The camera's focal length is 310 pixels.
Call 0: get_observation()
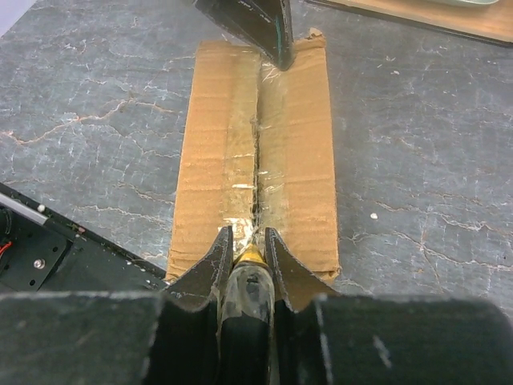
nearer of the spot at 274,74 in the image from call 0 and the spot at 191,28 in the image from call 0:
The spot at 274,74 in the image from call 0
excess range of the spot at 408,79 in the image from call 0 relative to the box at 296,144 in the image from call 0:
16.9 cm
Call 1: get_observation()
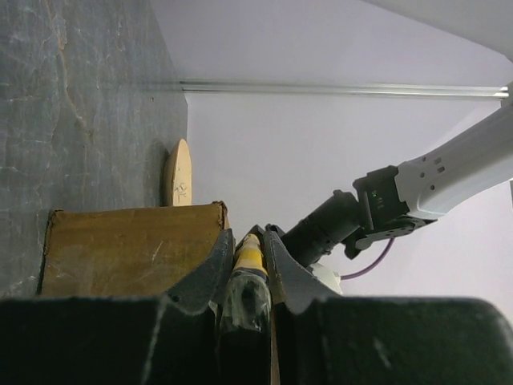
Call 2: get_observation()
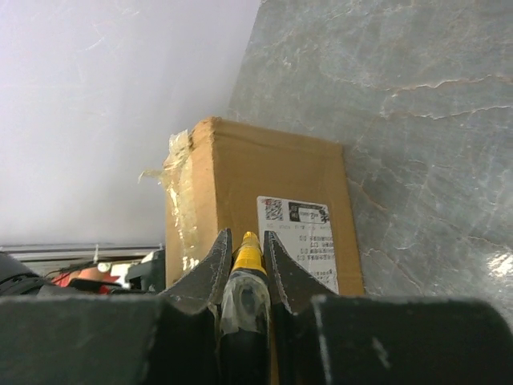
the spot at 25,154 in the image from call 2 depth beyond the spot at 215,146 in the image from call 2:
32.4 cm
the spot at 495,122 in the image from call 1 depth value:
27.6 cm
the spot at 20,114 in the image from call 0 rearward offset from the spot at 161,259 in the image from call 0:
10.0 cm
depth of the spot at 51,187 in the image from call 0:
39.4 cm
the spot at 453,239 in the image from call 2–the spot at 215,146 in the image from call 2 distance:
16.6 cm
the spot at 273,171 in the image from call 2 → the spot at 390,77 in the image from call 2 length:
12.2 cm
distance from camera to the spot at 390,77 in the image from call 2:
24.8 cm
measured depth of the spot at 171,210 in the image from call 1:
24.6 cm
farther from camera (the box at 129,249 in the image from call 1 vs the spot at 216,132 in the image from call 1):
The spot at 216,132 in the image from call 1
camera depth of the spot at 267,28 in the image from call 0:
24.2 cm
